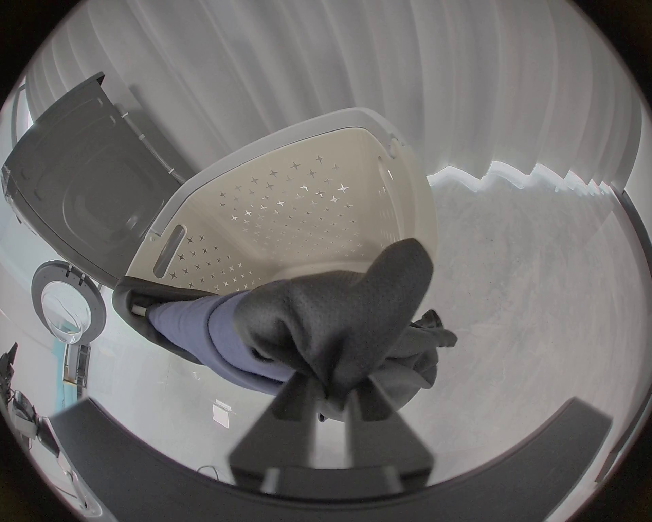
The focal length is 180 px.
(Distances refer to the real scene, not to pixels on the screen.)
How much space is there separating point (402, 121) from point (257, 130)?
0.453 m

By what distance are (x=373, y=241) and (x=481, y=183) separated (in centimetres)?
51.0

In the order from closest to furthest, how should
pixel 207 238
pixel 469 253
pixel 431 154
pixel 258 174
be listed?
pixel 258 174, pixel 207 238, pixel 469 253, pixel 431 154

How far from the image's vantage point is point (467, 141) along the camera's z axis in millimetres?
385

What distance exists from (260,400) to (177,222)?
435mm

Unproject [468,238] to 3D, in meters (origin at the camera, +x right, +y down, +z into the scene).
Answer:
(0.386, -0.060, 0.400)

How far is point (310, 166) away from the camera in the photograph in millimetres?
239

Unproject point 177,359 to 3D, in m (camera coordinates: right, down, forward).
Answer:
(-0.559, 0.370, 0.479)

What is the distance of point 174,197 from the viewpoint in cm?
25.5

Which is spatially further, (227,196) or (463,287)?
(463,287)

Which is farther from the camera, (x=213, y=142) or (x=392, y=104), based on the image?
(x=213, y=142)

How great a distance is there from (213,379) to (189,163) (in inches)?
29.48

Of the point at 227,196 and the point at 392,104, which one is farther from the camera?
the point at 392,104

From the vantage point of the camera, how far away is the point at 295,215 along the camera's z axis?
0.327m

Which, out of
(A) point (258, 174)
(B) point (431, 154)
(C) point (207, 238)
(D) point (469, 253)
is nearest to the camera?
(A) point (258, 174)

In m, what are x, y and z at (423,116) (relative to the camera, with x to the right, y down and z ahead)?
(0.259, -0.385, 0.350)

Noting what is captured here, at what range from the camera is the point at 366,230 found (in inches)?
13.35

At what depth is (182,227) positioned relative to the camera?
0.274 meters

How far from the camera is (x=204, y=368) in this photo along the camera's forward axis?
16.96 inches

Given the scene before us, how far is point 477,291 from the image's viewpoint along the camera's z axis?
0.327 metres

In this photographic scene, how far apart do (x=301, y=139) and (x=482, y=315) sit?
0.474m

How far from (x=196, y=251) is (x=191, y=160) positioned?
0.486 m

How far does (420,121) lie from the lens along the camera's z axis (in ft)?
1.207
